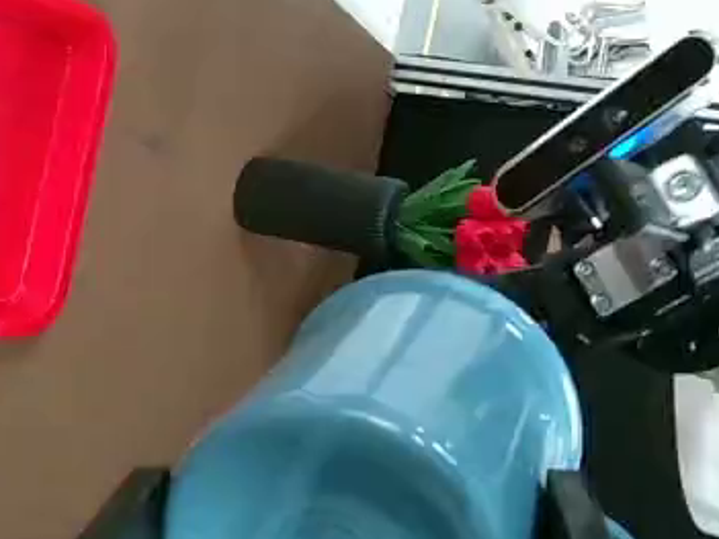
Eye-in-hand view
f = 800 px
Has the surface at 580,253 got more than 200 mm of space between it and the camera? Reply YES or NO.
YES.
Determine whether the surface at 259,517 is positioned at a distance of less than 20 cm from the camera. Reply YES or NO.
YES.
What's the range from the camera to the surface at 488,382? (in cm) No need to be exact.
Depth: 15 cm.
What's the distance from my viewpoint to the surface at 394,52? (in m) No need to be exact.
1.31 m from the camera.
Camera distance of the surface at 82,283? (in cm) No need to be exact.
The camera is 73 cm from the surface at 82,283.
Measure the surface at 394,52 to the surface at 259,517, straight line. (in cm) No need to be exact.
Around 124 cm.
